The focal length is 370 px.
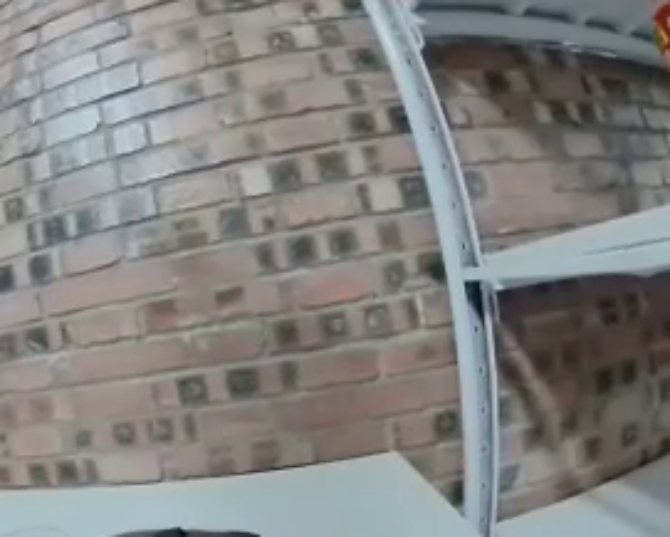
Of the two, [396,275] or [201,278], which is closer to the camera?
[201,278]

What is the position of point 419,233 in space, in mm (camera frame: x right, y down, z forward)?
(131, -55, 626)

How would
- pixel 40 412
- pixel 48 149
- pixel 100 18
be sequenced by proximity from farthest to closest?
pixel 100 18 > pixel 48 149 > pixel 40 412

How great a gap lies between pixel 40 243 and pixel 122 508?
0.461 metres

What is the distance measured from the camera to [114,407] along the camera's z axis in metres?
0.486

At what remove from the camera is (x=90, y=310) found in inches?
19.69

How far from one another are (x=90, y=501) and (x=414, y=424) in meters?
0.531

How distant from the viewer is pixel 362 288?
59.5 centimetres

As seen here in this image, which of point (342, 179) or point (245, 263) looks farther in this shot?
point (342, 179)

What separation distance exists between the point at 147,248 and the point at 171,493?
1.275 ft

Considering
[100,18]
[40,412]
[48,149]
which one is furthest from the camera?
[100,18]

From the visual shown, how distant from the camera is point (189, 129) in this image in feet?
1.887

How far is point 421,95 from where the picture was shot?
59.7 cm

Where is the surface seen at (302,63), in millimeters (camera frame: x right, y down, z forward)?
(-35, -348, 630)

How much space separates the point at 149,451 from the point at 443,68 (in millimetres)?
820

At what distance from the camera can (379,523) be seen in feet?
1.215

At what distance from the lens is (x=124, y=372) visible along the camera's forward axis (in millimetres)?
498

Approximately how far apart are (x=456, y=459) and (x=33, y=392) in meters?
0.731

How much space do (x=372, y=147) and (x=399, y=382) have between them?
0.368 metres

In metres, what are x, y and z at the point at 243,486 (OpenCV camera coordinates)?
(-0.114, 0.314, 0.473)

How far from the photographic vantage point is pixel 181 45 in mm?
595

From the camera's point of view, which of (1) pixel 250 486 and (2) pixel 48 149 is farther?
(2) pixel 48 149

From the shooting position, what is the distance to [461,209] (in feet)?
1.920
